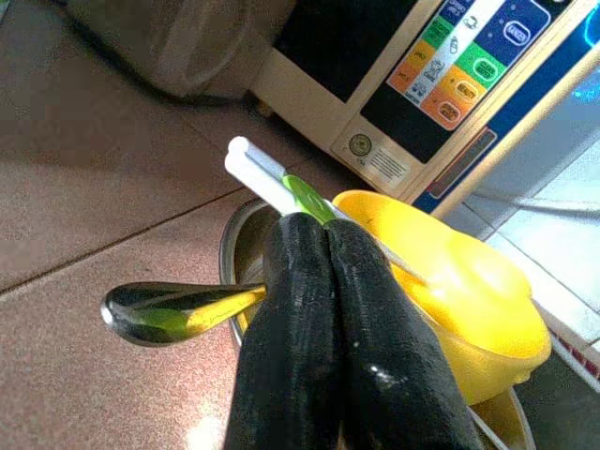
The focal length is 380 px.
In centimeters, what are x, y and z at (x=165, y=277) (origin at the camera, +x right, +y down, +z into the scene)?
(-5.4, 2.1, 14.6)

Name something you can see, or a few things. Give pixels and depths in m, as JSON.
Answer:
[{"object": "shiny metal spoon handle", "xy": [173, 312], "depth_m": 0.082}]

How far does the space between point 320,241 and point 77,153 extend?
0.139 meters

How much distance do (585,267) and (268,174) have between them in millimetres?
493

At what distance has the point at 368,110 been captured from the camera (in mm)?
306

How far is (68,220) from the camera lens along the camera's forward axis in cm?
14.0

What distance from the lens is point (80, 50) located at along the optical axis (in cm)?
24.5

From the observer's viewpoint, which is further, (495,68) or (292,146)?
(292,146)

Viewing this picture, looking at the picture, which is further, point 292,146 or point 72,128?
point 292,146

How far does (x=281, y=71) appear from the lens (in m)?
0.317

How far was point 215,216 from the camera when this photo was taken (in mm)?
196

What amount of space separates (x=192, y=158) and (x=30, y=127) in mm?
82

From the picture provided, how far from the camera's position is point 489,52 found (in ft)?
0.885

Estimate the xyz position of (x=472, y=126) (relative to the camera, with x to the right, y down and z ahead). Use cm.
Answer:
(13.0, -7.5, 29.1)

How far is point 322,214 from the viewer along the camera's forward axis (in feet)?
0.400

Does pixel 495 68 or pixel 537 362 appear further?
pixel 495 68

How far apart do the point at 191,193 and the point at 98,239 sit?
0.212ft

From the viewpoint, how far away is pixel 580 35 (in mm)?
254
